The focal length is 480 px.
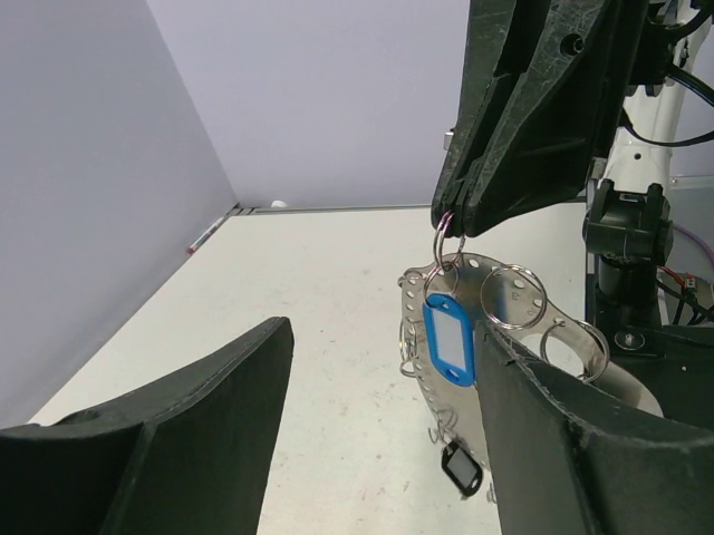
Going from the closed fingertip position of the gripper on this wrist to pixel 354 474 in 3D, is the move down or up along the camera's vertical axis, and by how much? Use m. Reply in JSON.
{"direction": "down", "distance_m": 0.188}

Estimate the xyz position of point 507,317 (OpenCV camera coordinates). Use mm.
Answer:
(55, 18, 173)

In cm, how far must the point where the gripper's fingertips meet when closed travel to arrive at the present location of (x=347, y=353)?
48.3

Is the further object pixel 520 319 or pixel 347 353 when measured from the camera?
pixel 347 353

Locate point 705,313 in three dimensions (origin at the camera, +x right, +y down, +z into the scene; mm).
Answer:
(388, 51, 501)

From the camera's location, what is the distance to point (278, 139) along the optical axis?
3.237ft

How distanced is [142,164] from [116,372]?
385mm

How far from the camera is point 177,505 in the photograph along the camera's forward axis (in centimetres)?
7.7

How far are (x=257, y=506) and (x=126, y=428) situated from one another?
6.4 centimetres

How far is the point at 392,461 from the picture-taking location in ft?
1.57

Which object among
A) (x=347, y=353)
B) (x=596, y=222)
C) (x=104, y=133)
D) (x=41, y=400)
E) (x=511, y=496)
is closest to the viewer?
(x=511, y=496)

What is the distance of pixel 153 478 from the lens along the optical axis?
2.74 inches

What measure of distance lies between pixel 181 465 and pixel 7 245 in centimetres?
77.4

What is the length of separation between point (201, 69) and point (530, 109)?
0.92 meters

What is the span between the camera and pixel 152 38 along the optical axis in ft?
2.99

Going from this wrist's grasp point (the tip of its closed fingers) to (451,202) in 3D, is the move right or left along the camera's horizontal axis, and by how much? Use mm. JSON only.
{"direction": "right", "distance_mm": 26}

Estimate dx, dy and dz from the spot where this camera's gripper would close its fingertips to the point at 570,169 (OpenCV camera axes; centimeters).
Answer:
(8.4, -6.1, 5.1)

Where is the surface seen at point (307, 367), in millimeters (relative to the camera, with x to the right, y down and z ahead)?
(-62, 128, 623)

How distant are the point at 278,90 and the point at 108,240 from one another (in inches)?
15.69

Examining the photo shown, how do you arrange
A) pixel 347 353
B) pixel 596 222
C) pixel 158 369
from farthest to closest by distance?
pixel 158 369 > pixel 347 353 > pixel 596 222

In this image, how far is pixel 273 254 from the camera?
87.5cm

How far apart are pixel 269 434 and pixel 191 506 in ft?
0.15

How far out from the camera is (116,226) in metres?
0.86

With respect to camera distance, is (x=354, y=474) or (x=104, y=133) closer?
(x=354, y=474)

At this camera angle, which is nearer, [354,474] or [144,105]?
[354,474]

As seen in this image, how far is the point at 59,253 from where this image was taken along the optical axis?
772 millimetres

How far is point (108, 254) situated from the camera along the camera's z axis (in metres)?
0.85
